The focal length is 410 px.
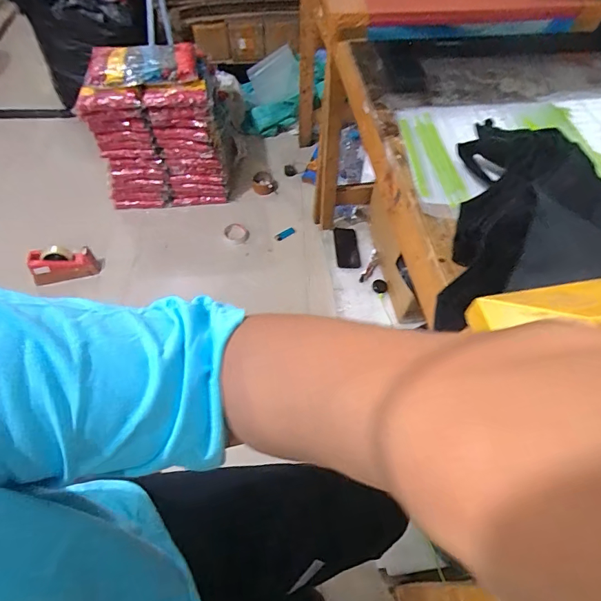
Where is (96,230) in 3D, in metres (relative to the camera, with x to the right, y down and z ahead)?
(-0.781, -0.267, 1.574)

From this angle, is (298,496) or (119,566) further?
(298,496)

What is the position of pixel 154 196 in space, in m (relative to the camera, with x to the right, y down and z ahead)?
(-0.523, -0.372, 1.478)

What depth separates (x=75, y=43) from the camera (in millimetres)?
1454

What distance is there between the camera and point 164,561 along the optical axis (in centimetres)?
37.2

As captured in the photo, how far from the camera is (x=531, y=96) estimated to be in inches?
26.99

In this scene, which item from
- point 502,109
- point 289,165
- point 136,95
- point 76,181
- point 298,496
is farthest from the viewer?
point 289,165

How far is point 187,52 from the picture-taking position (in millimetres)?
1251

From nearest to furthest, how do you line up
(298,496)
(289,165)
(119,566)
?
(119,566), (298,496), (289,165)

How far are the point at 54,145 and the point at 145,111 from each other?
489mm

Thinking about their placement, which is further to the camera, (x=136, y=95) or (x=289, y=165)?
(x=289, y=165)

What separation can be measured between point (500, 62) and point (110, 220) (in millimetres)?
1345

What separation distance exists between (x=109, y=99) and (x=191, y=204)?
44.1 centimetres

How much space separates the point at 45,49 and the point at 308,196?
1122 millimetres

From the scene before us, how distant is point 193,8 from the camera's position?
5.022 feet

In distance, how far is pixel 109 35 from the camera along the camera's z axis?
1389 mm

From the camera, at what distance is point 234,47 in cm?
174.5

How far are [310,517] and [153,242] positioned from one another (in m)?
1.32

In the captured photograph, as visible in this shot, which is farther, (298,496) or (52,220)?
(52,220)

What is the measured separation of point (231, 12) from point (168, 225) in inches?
33.98

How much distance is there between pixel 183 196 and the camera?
4.932 ft

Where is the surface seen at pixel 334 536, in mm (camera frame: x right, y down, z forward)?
(45, 309, 539)

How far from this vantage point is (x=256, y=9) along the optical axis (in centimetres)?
160.7
